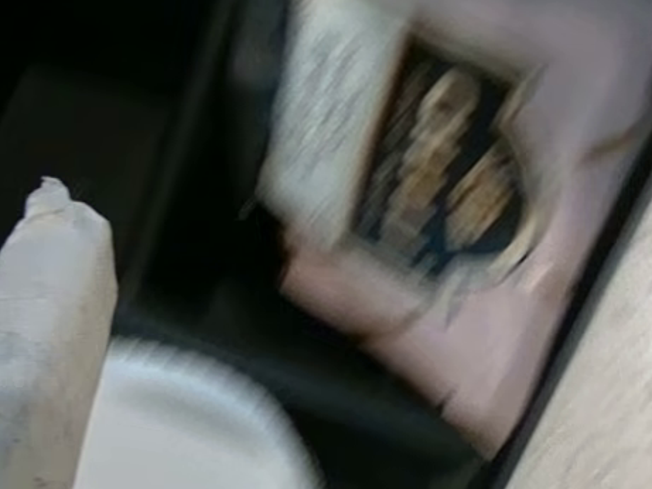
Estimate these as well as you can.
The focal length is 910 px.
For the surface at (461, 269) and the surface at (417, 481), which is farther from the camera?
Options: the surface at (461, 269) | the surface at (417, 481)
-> the surface at (417, 481)
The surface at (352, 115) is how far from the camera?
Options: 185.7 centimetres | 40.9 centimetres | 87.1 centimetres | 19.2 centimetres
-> 19.2 centimetres
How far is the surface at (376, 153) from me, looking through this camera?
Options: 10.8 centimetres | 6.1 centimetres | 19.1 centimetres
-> 19.1 centimetres
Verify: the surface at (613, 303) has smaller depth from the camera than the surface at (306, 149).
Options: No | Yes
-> No
